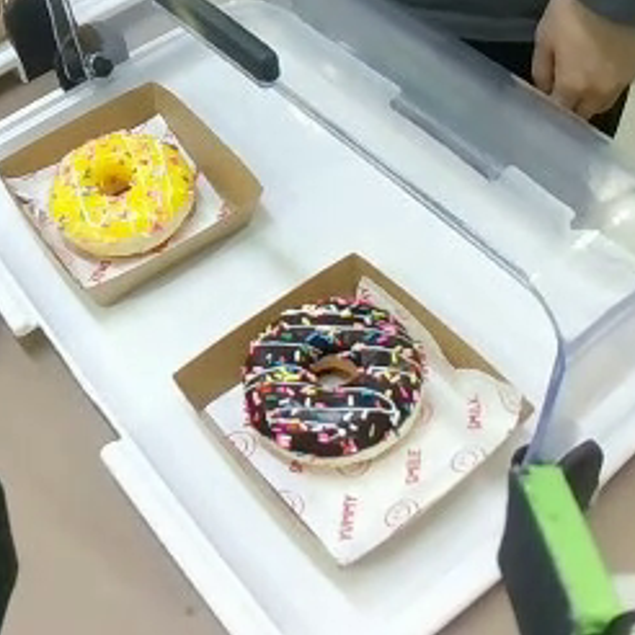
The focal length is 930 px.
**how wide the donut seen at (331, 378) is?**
Just about 91 millimetres.

